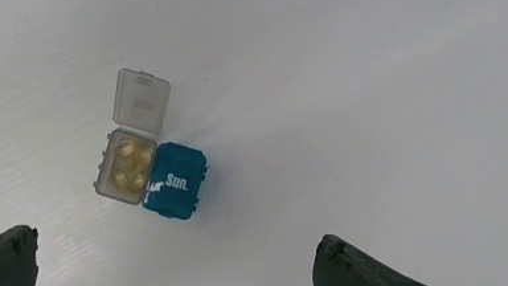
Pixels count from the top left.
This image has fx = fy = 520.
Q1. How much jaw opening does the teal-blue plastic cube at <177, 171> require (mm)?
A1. 28

